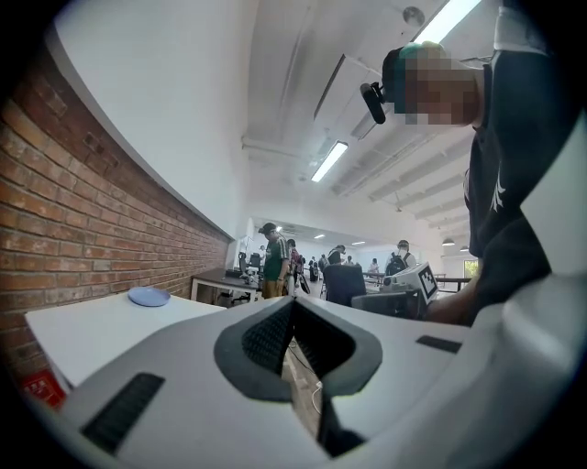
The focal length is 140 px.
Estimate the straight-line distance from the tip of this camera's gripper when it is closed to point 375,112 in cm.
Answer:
31.0

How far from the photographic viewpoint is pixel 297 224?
3.68m

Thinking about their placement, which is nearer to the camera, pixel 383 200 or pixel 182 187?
pixel 182 187

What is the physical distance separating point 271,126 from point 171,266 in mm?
2377

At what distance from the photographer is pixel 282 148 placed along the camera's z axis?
2057 mm

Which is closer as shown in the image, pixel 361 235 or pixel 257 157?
pixel 257 157

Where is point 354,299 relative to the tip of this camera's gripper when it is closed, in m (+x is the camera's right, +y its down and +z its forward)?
(0.081, 0.048, 0.068)

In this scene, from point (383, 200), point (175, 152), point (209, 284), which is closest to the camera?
point (175, 152)

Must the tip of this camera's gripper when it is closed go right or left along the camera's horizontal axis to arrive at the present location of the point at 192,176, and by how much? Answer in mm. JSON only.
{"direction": "left", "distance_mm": 779}

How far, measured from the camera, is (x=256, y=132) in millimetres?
2081

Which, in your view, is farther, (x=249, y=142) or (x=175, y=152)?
(x=249, y=142)

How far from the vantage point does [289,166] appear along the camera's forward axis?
9.558 ft

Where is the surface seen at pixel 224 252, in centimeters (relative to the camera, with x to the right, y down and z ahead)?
(-150.8, 48.9, 283.6)

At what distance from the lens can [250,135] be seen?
2.14m

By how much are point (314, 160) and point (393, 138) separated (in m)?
1.51

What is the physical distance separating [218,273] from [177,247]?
1002 mm

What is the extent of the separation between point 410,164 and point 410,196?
4.687ft

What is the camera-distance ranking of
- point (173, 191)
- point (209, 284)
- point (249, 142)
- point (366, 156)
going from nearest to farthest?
point (173, 191), point (209, 284), point (249, 142), point (366, 156)

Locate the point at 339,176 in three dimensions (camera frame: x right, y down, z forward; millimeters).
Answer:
(1171, -1352, 3238)

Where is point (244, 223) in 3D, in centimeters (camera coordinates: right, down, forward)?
(-126.7, -18.6, 349.4)

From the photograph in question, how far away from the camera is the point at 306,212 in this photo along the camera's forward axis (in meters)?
3.74

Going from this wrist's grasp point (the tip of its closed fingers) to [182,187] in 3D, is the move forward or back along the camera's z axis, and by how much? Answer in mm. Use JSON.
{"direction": "forward", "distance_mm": 694}

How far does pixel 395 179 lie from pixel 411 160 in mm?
743

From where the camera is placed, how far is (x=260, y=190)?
3556mm

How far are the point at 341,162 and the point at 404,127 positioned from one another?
1414mm

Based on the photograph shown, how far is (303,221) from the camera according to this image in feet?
12.20

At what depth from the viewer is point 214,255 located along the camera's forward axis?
2153mm
